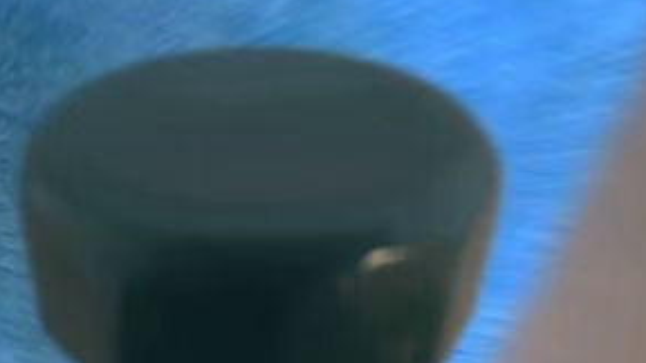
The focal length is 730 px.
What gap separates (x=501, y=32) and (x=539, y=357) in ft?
0.43

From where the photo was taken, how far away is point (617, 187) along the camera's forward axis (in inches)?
12.20

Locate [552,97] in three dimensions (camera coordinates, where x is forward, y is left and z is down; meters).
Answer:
(0.296, -0.085, -0.031)

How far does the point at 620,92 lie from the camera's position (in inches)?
11.97

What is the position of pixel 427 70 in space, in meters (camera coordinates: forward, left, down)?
(0.282, -0.037, -0.040)

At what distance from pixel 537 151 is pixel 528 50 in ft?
0.13

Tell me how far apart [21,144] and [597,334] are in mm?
243

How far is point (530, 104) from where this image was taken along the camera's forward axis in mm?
293

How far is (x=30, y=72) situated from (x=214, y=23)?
6.7 centimetres

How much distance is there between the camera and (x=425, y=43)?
0.28m

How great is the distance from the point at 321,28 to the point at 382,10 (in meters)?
0.02

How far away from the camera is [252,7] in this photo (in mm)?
264

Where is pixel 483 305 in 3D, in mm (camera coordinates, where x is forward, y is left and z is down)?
(302, -63, 51)

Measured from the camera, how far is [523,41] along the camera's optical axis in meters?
0.29

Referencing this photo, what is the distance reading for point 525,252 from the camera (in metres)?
0.30

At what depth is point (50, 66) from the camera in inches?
9.81

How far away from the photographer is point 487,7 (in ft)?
0.93
